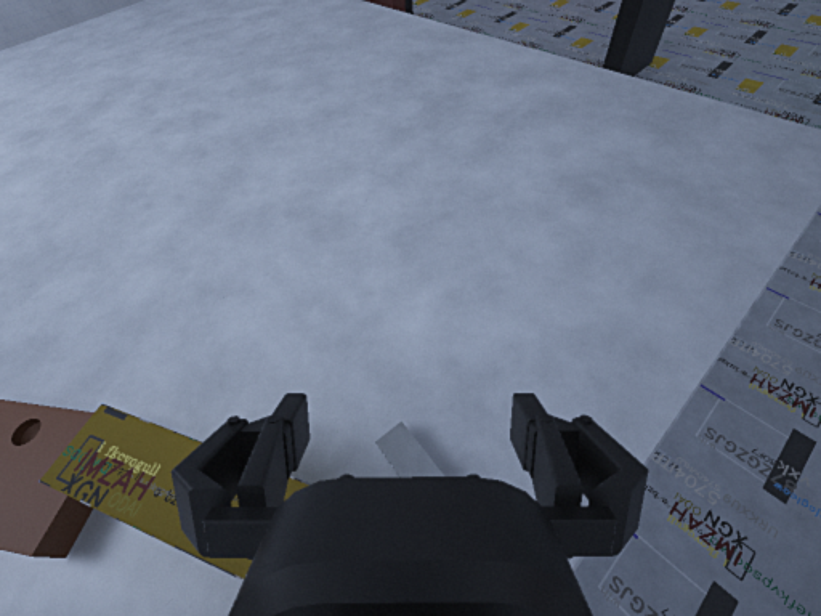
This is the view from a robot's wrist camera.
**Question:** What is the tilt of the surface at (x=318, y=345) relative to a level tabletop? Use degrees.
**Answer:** Around 0°.

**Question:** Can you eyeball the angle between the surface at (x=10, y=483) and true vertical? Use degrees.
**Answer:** Around 90°.

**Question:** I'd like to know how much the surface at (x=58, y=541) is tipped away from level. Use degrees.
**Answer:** Around 90°.

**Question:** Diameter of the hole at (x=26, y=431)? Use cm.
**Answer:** Around 2.0 cm.

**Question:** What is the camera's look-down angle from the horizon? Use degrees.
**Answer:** Around 55°.

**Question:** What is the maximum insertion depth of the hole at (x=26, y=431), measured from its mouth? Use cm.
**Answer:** Around 0.7 cm.

